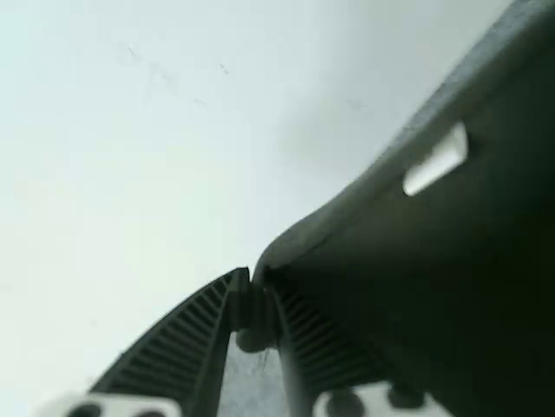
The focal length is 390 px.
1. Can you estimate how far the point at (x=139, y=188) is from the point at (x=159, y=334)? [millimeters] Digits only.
168
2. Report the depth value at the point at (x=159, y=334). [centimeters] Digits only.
9.9
